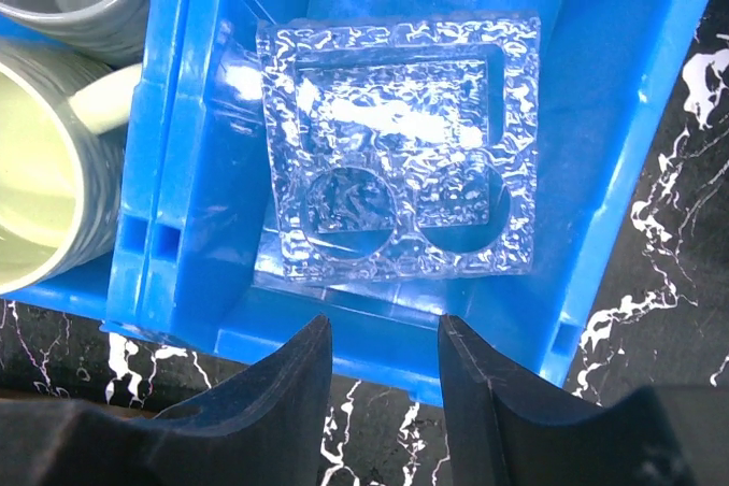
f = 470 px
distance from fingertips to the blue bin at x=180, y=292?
65 millimeters.

